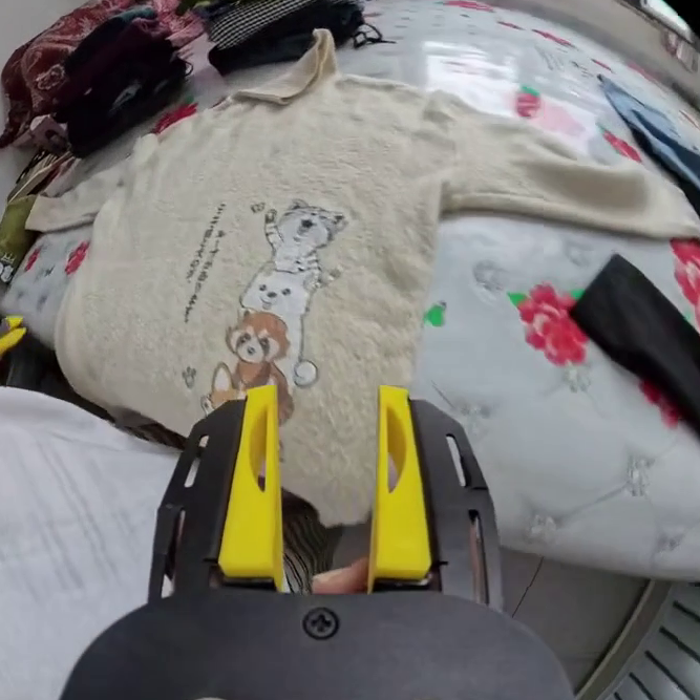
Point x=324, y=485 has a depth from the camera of 0.267 m.
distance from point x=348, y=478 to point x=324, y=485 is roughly 0.026 m
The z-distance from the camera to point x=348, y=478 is 0.265 m.
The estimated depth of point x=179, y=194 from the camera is 0.432 m.
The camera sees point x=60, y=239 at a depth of 0.557 m.
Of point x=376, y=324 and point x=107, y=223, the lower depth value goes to point x=376, y=324.
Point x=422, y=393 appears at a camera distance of 0.295 m.
